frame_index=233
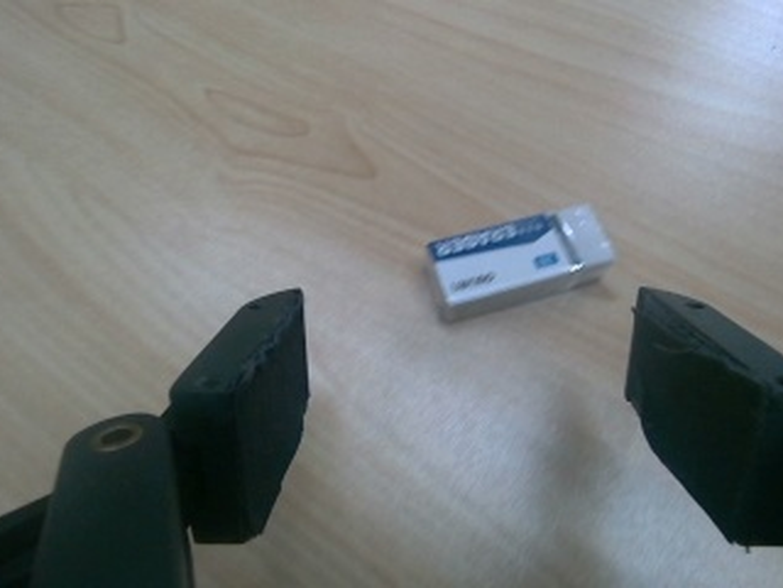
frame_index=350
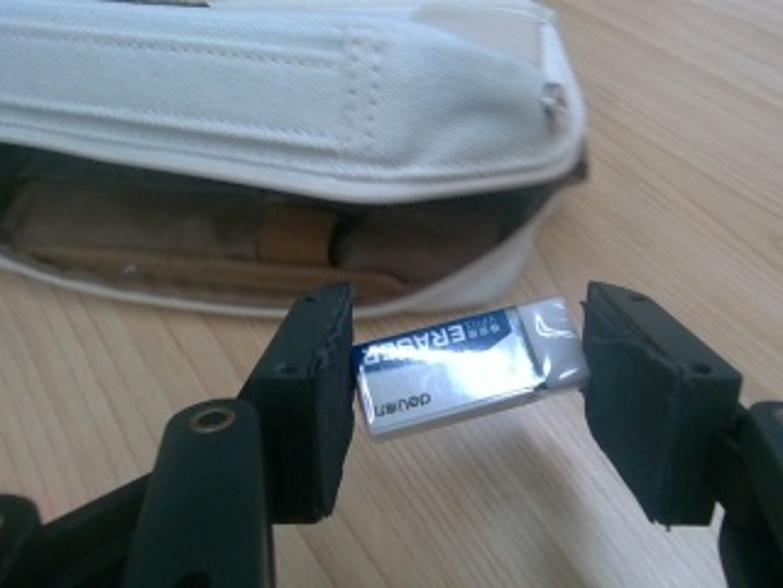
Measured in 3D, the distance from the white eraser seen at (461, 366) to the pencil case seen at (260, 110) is 7.7 cm.
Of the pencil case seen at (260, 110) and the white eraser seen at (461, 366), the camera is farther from the pencil case.
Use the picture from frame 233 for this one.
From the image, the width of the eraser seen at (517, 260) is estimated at 2.0 cm.
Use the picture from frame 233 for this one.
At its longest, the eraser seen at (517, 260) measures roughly 4.4 cm.
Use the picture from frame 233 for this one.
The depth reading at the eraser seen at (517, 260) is 12.7 cm.
